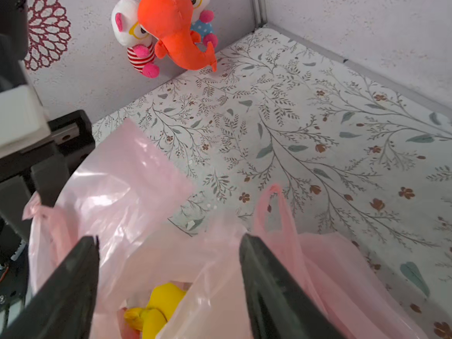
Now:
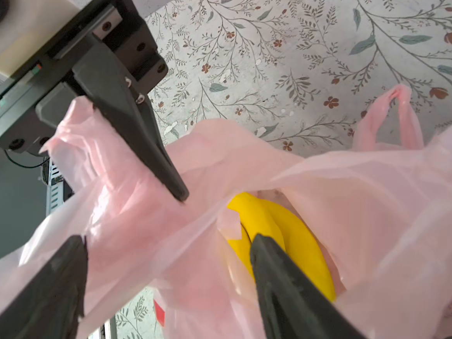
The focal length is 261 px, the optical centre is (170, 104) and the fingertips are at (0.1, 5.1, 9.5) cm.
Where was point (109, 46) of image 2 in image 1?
[62, 151]
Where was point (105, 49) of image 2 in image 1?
[61, 157]
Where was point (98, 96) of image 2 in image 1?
[45, 195]
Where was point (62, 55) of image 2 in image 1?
[25, 151]
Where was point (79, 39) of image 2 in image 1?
[43, 143]
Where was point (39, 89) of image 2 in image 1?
out of view
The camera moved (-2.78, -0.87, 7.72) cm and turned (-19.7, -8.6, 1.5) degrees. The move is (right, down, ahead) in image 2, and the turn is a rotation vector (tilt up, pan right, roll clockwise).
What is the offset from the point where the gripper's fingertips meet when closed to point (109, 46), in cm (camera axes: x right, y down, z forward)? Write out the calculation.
Match in image 1: (62, 151)
Lens distortion: small, but non-square pixels can throw off triangulation
Depth ≈ 15.6 cm
Right of the camera ≈ -3.7 cm
Down from the camera ≈ -3.2 cm
Offset = (right, down, depth) − fingertips = (-3.7, -3.2, 15.6) − (0.1, 5.1, 9.5) = (-3.8, -8.3, 6.1) cm
Between the fingers? no
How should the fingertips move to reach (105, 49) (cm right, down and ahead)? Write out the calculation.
Match in image 1: (61, 157)
Lens distortion: small, but non-square pixels can throw off triangulation
Depth ≈ 13.1 cm
Right of the camera ≈ -3.3 cm
Down from the camera ≈ -2.6 cm
Offset = (right, down, depth) − fingertips = (-3.3, -2.6, 13.1) − (0.1, 5.1, 9.5) = (-3.4, -7.7, 3.6) cm
Between the fingers? no
